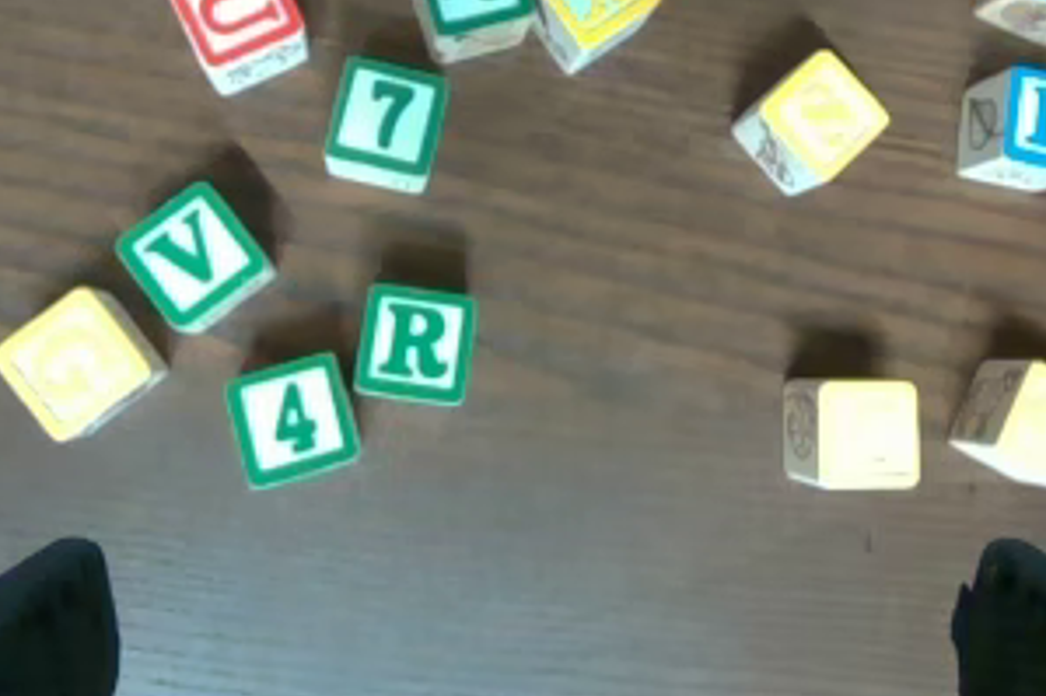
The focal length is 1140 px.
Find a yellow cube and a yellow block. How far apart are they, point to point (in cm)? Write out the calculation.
Yellow cube: at (1030, 428), depth ≈ 33.0 cm
Yellow block: at (820, 110), depth ≈ 33.6 cm
Offset across the image ≈ 11.1 cm
Depth offset = 33.6 − 33.0 = 0.6 cm
Total distance = √(offset across the image² + depth offset²) = √(11.1² + 0.6²) = 11.1 cm
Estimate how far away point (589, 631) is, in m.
0.336
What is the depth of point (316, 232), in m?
0.342
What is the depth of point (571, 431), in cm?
34.3
